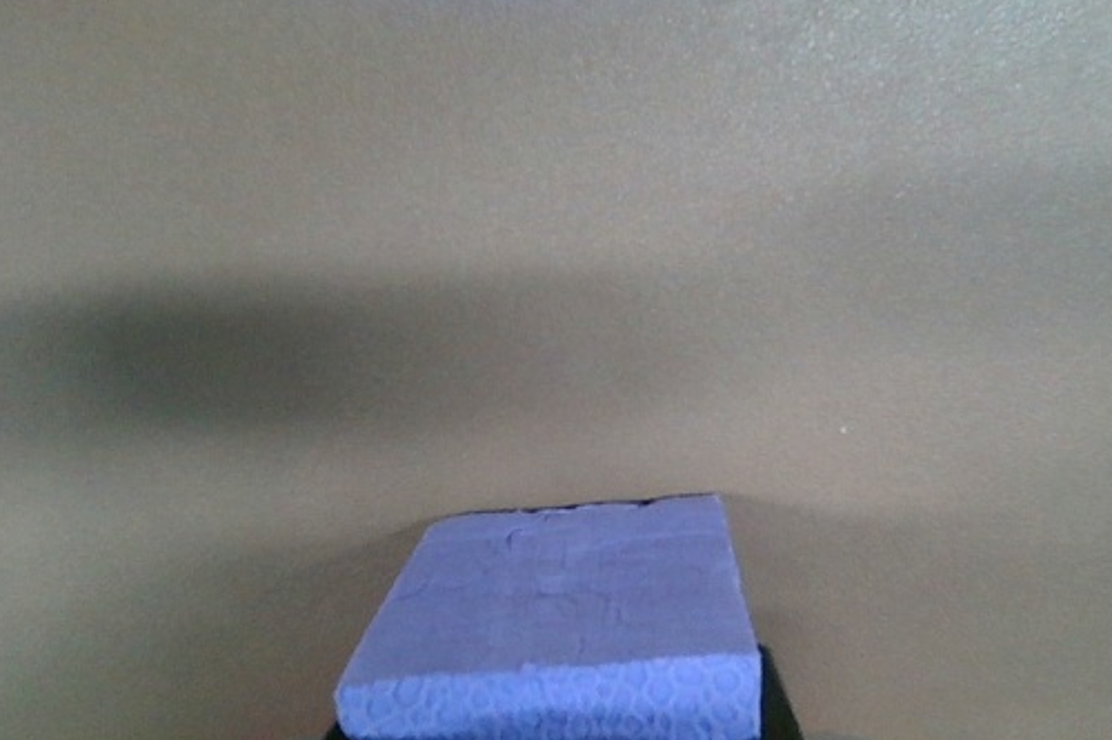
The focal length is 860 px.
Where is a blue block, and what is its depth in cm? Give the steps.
Position in the image: (552, 683)
Edge pixels: (340, 723), (759, 690)
Size in the image = √((759 − 340)² + (723 − 690)²) = 420 px
True size ≈ 5.7 cm
Depth = focal length × true size / size in the image = 860 × 5.7 / 420 = 11.7 cm
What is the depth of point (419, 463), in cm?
17.5
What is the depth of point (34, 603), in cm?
18.5
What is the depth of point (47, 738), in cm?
19.2
